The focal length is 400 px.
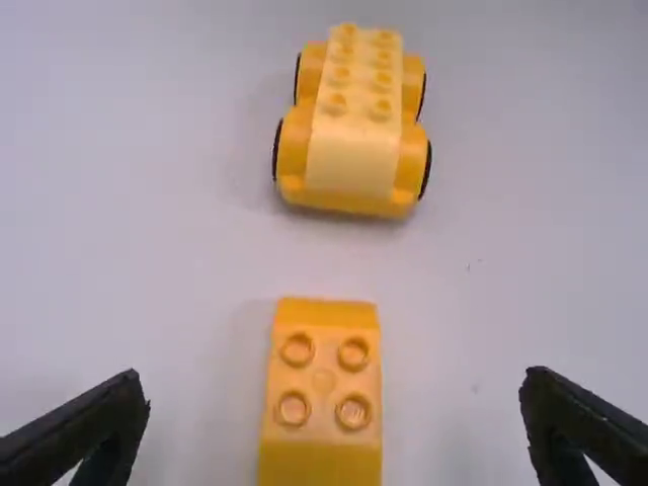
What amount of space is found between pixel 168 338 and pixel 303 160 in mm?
78

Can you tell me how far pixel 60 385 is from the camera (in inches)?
4.86

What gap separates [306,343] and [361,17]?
0.228 metres

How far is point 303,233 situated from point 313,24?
0.520ft

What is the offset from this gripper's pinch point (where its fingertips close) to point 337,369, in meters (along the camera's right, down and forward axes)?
(0.001, 0.000, 0.016)

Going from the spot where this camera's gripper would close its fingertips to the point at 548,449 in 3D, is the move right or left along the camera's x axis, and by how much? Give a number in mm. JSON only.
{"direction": "right", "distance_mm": 46}

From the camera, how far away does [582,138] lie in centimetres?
20.9

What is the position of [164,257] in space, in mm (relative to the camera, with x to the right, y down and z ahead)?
(-64, 4, 150)

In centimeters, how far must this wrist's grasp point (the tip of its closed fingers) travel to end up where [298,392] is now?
1.4

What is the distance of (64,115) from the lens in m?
0.187

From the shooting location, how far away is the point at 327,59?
162 mm

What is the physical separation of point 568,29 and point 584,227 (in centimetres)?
17.6

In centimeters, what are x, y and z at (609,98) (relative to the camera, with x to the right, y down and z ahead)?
(16.2, -8.7, 23.0)

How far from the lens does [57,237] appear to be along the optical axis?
0.151 m

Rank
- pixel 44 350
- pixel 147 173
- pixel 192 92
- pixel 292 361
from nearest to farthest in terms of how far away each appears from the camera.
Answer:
pixel 292 361 < pixel 44 350 < pixel 147 173 < pixel 192 92

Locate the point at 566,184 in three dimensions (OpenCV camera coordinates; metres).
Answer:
(0.113, -0.030, 0.189)

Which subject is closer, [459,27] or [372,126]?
[372,126]

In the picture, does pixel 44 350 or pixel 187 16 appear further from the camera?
pixel 187 16

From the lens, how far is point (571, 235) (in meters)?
0.172

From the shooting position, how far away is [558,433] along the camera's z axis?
3.15 inches

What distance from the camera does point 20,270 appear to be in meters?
0.143

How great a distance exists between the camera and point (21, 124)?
0.182 meters

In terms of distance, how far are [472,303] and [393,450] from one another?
61 mm

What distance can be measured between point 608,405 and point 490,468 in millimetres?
62

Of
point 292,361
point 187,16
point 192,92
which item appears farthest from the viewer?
point 187,16

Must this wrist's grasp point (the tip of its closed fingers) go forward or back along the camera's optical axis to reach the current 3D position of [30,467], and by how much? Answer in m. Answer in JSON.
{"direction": "back", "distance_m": 0.035}

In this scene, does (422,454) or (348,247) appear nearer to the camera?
(422,454)
